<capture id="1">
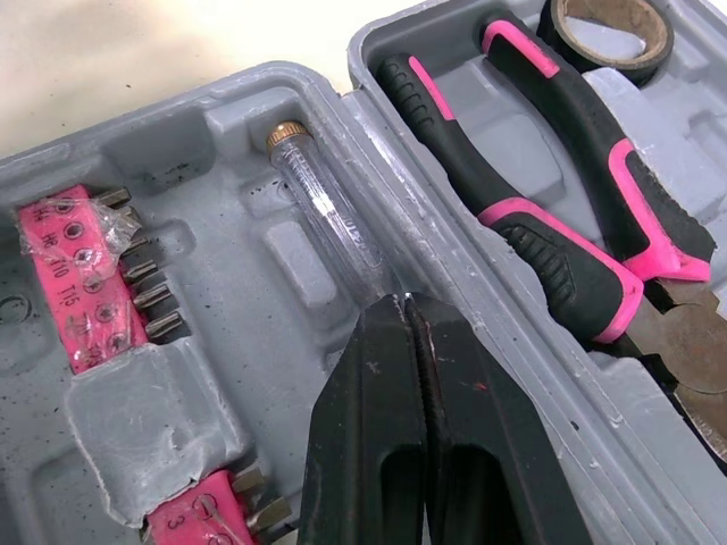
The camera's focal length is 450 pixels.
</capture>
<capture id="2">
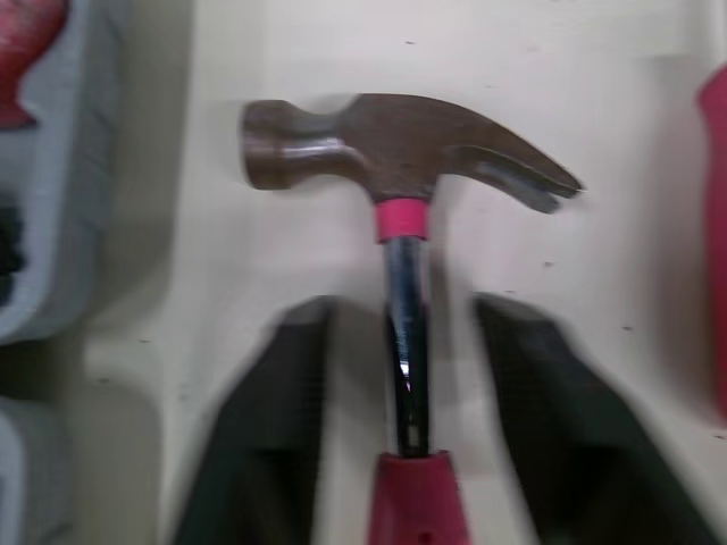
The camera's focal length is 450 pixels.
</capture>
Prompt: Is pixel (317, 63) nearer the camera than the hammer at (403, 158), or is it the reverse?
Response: hammer at (403, 158)

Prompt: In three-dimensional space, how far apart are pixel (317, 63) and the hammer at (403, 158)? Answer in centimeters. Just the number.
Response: 4.2

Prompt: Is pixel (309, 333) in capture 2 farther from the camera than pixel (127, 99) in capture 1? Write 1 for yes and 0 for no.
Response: 0

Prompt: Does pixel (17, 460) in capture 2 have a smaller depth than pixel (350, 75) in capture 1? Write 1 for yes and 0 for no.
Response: 1

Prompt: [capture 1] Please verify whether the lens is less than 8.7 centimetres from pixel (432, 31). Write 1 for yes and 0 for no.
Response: 0

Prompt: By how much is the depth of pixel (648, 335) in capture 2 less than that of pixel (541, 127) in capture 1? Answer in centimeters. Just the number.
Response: 2.5

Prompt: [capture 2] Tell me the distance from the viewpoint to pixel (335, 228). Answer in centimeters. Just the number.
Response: 10.8

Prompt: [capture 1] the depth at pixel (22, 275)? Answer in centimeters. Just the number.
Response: 10.8

